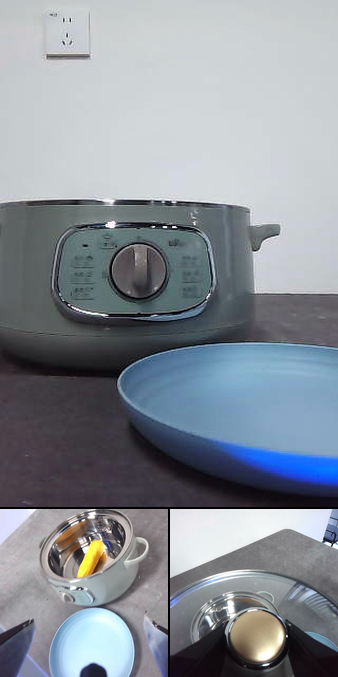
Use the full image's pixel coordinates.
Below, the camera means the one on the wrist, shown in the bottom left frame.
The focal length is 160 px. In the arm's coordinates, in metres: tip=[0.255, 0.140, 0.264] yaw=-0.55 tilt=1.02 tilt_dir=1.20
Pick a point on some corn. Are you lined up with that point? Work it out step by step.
Corn: at (92, 558)
Where the gripper would land if lowered vertically: (123, 672)
Error right in the picture ≈ -0.040 m
Error up in the picture ≈ 0.260 m
Picture right, in the arm's axes = (cos(yaw), sin(yaw)) = (cos(-0.55), sin(-0.55)) = (0.853, -0.523)
Picture up, in the arm's axes = (-sin(yaw), cos(yaw)) = (0.523, 0.853)
Move = error right × picture right + error up × picture up = -0.040 × (0.853, -0.523) + 0.260 × (0.523, 0.853) = (0.102, 0.243) m
New position = tip + move = (0.255, 0.140) + (0.102, 0.243) = (0.357, 0.383) m
Length of the move = √(0.102² + 0.243²) = 0.264 m
Lined up (within 0.02 m)? 0.264 ≥ 0.02, so no
